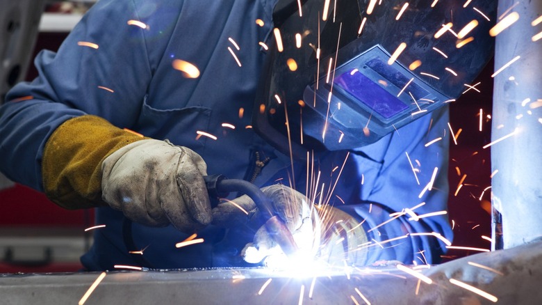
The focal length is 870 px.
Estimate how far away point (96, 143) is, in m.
1.316
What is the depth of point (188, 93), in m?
1.509
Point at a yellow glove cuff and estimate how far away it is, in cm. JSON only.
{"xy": [79, 160], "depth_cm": 130.3}
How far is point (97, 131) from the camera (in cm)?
133.4
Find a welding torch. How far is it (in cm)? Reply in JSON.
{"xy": [260, 202], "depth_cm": 117.1}
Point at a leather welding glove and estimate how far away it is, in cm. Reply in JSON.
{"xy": [125, 174], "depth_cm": 122.1}
